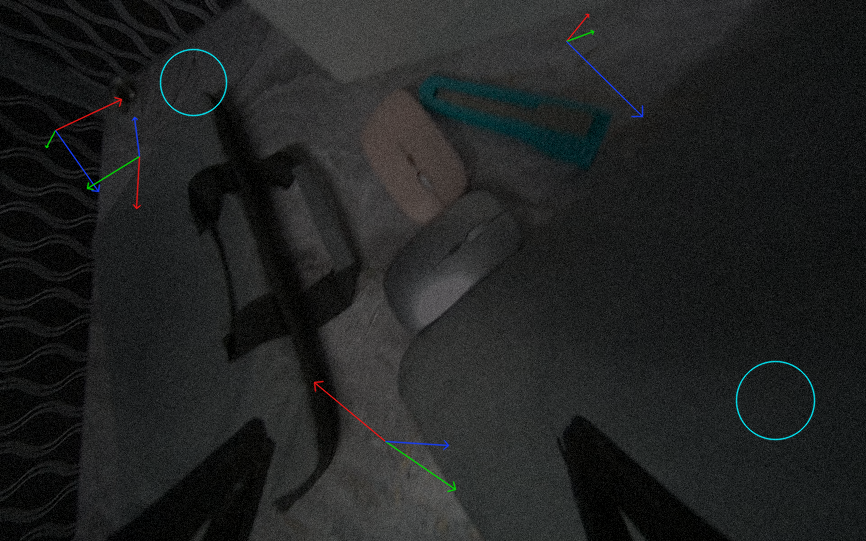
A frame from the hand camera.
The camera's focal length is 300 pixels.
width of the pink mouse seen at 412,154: 55 millimeters
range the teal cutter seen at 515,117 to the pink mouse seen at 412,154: 72 millimeters
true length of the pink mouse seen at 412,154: 92 millimeters
